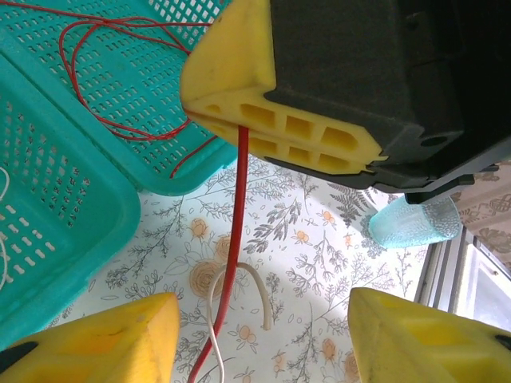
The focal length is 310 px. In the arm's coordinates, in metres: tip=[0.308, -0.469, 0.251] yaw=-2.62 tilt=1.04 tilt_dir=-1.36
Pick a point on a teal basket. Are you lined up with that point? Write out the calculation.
Teal basket: at (128, 75)
Spot straight below the gripper: (143, 345)
Error right in the picture: about -0.069 m
Error up in the picture: about 0.289 m
Picture right, in the arm's axes = (cos(yaw), sin(yaw)) = (cos(-2.62), sin(-2.62)) = (-0.867, -0.498)
Picture up, in the arm's axes = (-sin(yaw), cos(yaw)) = (0.498, -0.867)
Move = error right * picture right + error up * picture up = -0.069 * (-0.867, -0.498) + 0.289 * (0.498, -0.867) = (0.204, -0.216) m
New position = tip + move = (0.308, -0.469) + (0.204, -0.216) = (0.512, -0.685) m
Distance to move = sqrt(0.204^2 + (-0.216)^2) = 0.297 m
Lined up (within 0.02 m)? 0.297 >= 0.02, so no
